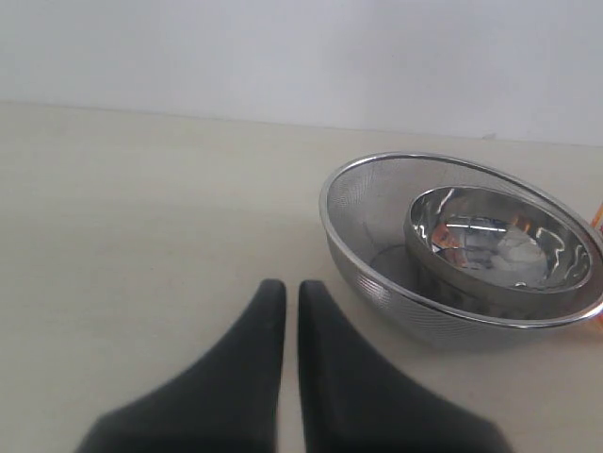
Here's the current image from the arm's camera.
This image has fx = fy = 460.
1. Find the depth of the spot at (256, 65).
Somewhere near 65 centimetres.
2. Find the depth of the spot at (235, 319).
Somewhere near 36 centimetres.
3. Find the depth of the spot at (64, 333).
Somewhere near 34 centimetres.
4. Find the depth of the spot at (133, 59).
Somewhere near 65 centimetres.
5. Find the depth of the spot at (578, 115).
Somewhere near 70 centimetres.
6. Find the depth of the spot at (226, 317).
Somewhere near 36 centimetres.
